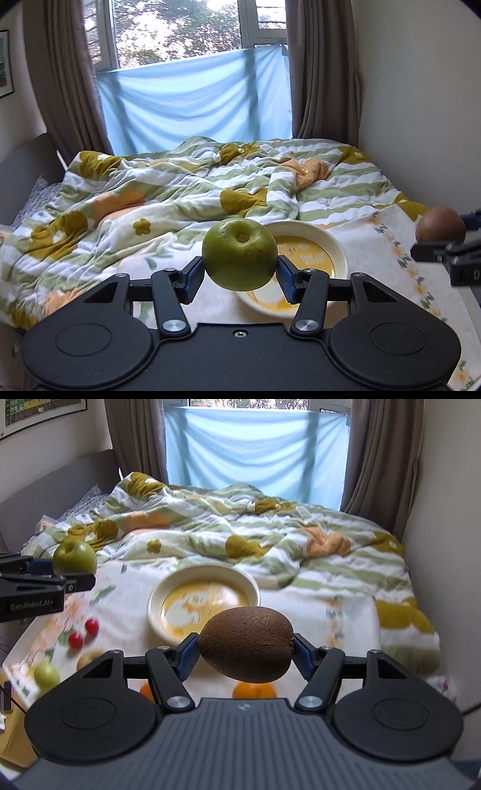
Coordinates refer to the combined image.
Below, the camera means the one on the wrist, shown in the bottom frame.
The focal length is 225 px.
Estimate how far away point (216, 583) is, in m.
0.437
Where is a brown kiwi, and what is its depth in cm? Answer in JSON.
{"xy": [247, 644], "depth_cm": 11.1}
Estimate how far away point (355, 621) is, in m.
0.368
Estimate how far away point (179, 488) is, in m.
1.310
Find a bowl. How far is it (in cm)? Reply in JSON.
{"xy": [249, 586], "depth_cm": 39.9}
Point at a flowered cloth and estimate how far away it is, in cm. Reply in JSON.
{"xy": [346, 616], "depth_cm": 38.1}
